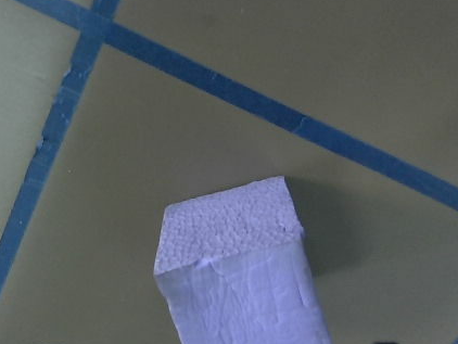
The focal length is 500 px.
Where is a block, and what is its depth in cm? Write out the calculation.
Pixel: (232, 275)
Edge pixels: (169, 303), (310, 269)
Apparent size = √((310 - 169)² + (303 - 269)²) = 145 px
True size ≈ 5.5 cm
Depth = focal length · true size / apparent size = 500 · 5.5 / 145 = 19.0 cm
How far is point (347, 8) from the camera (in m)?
0.200
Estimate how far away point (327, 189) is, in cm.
23.4
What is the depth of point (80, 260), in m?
0.259
